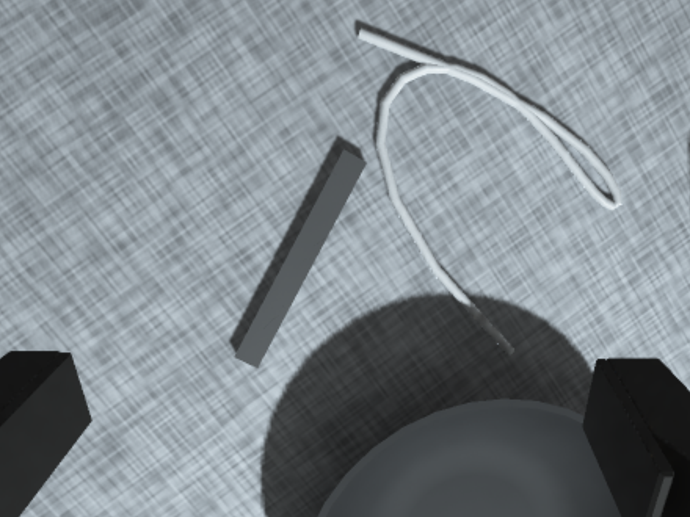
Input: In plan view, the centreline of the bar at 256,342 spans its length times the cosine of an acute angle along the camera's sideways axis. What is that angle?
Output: 62°
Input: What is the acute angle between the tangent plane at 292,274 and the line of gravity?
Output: 90°
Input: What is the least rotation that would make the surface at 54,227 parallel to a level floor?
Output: 0°
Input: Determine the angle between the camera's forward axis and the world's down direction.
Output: 5°
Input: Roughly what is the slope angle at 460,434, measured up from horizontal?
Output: 35°
